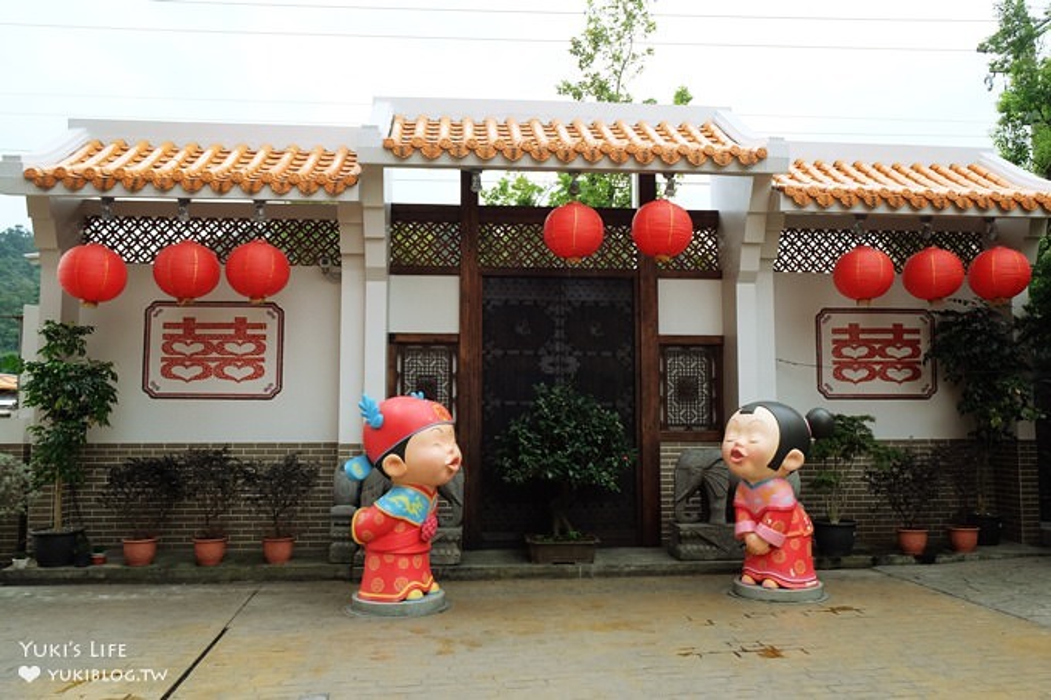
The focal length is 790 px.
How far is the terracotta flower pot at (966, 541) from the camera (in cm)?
728.5
